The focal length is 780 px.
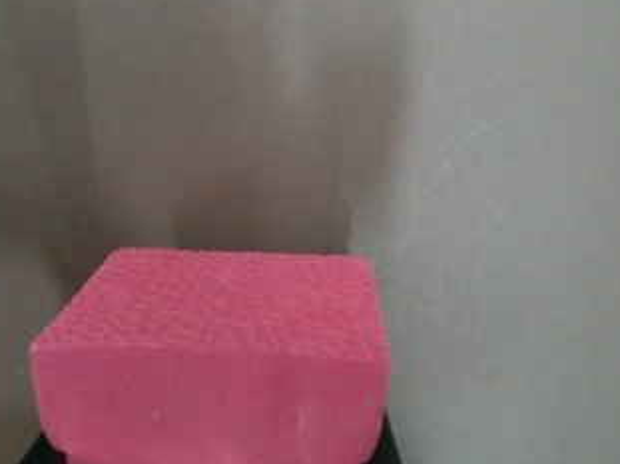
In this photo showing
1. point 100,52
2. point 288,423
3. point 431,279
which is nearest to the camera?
point 288,423

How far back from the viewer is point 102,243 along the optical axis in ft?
0.63

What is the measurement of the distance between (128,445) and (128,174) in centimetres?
7.5

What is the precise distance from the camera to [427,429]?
219 millimetres

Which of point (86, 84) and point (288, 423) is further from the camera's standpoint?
point (86, 84)

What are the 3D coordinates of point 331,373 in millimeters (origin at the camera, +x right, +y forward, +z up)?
(3, 127, -23)

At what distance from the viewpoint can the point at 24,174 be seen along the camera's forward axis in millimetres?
183

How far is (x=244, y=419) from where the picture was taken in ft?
0.42

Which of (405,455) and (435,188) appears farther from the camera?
(405,455)

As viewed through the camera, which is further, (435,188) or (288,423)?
(435,188)

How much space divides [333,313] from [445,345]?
0.08m

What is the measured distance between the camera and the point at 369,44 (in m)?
0.18

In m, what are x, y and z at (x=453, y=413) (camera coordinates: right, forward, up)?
(0.039, 0.218, -0.049)

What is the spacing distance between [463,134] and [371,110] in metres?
0.02

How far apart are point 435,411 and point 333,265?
0.07 metres

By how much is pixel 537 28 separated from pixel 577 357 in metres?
0.09

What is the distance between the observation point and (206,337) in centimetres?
13.0

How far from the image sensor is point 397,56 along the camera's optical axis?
0.18 m

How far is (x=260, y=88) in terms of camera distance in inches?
7.11

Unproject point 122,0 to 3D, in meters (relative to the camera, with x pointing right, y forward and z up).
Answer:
(-0.043, 0.171, 0.053)

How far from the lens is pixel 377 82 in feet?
0.60

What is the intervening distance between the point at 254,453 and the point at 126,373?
25 millimetres

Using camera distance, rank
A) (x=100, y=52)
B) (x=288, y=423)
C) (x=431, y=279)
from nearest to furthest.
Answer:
1. (x=288, y=423)
2. (x=100, y=52)
3. (x=431, y=279)
